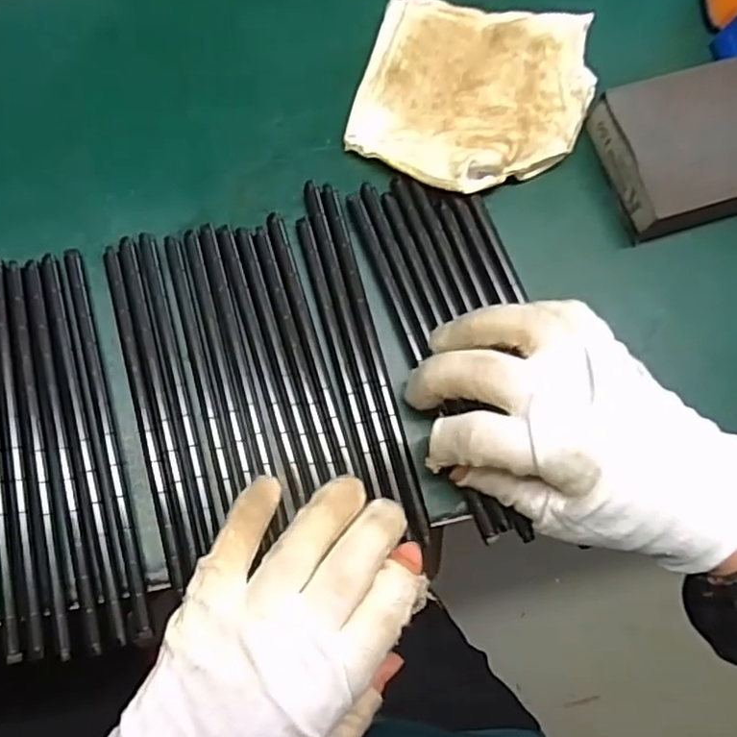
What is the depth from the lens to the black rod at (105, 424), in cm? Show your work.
Opposite edges: (72, 250), (144, 642)
Physical size parallel to the image plane ~ 17.3 cm
Apparent size = sqrt((144 - 72)**2 + (642 - 250)**2) = 399 px
Focal length ~ 650 px
Depth = focal length * physical size / apparent size = 650 * 17.3 / 399 = 28.2 cm
